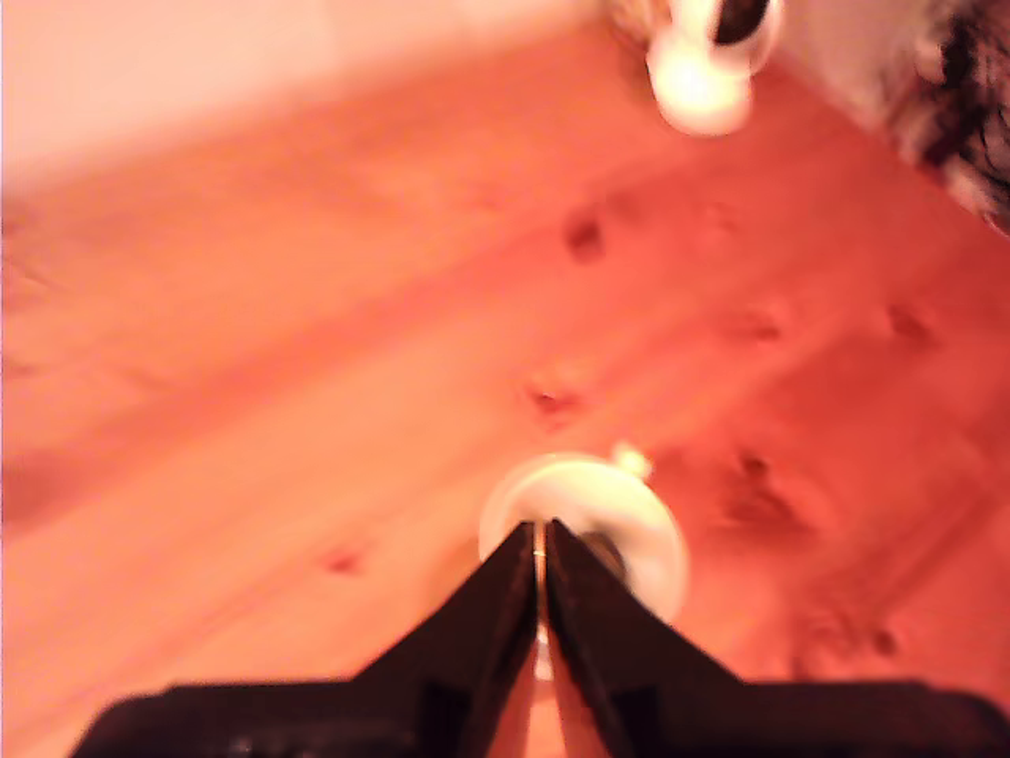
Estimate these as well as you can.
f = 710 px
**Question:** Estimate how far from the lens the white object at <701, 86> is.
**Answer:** 0.565 m

